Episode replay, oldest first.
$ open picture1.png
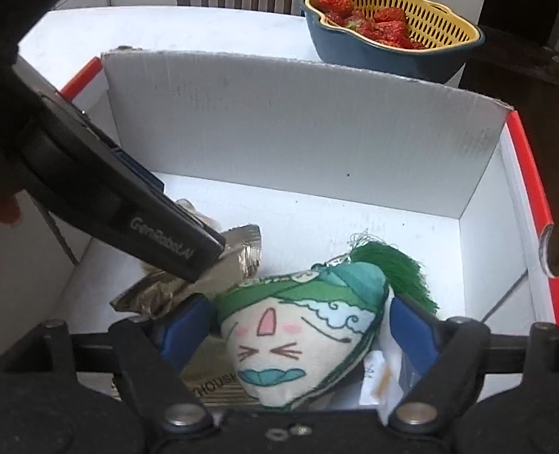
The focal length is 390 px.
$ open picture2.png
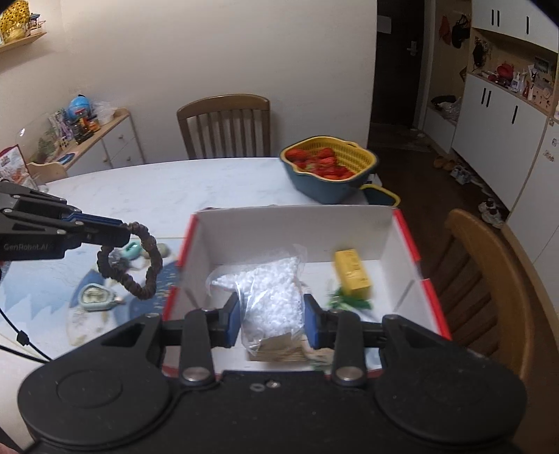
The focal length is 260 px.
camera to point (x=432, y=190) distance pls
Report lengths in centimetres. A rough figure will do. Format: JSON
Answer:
{"result_cm": 182}
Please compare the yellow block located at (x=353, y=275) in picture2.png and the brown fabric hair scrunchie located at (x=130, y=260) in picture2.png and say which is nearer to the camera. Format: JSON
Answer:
{"result": "yellow block"}
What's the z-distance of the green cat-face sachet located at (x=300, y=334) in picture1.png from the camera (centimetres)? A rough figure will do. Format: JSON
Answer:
{"result_cm": 14}
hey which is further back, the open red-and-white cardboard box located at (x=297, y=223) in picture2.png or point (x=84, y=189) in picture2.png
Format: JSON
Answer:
{"result": "point (x=84, y=189) in picture2.png"}
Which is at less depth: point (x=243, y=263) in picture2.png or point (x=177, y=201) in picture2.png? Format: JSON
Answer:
{"result": "point (x=243, y=263) in picture2.png"}
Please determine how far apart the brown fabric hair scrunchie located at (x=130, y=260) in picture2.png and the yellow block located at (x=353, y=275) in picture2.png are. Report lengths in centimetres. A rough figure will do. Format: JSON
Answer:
{"result_cm": 38}
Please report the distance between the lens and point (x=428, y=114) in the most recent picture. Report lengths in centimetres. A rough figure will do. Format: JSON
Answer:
{"result_cm": 233}
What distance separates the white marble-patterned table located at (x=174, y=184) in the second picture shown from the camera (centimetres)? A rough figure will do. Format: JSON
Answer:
{"result_cm": 60}
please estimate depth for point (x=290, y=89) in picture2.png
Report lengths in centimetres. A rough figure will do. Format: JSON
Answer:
{"result_cm": 112}
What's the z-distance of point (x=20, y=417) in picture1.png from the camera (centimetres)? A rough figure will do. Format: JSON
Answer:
{"result_cm": 5}
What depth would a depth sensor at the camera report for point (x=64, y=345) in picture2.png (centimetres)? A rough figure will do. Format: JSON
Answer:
{"result_cm": 30}
